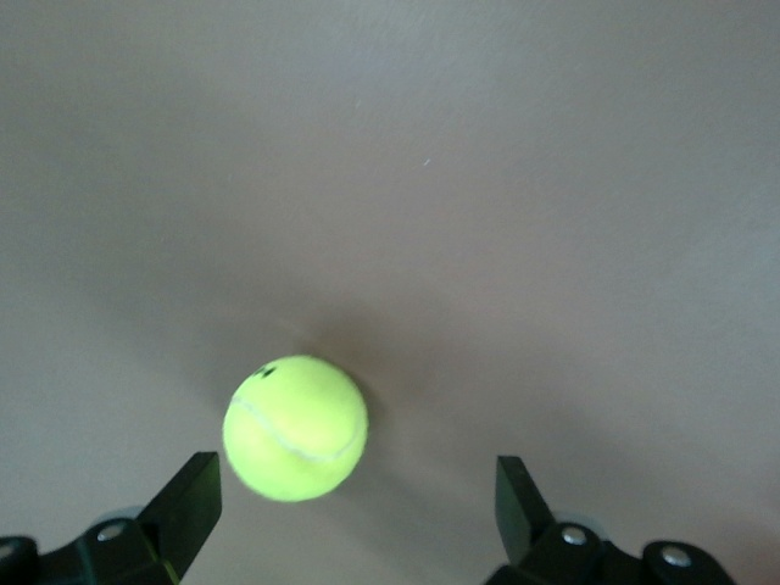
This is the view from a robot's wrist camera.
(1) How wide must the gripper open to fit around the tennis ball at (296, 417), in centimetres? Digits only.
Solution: 6.4
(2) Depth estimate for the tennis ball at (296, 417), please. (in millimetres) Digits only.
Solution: 194
